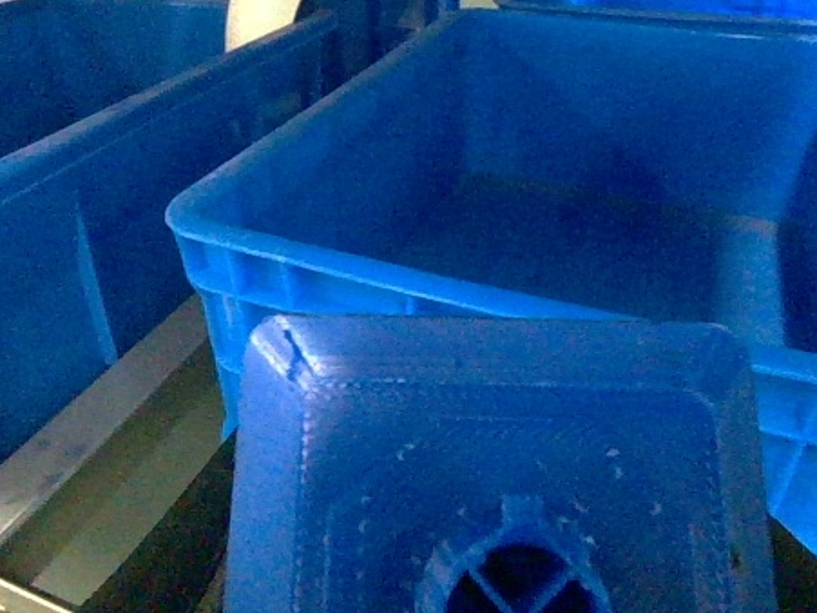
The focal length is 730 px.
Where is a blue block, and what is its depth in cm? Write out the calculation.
Pixel: (480, 488)
Edges: (236, 486), (761, 486)
Size in pixels = 761 − 236 = 525 px
Physical size ≈ 4.7 cm
Distance = focal length × physical size ÷ size in pixels = 730 × 4.7 ÷ 525 = 6.5 cm
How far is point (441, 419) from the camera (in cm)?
6.1
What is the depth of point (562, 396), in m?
0.06
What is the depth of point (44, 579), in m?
0.36
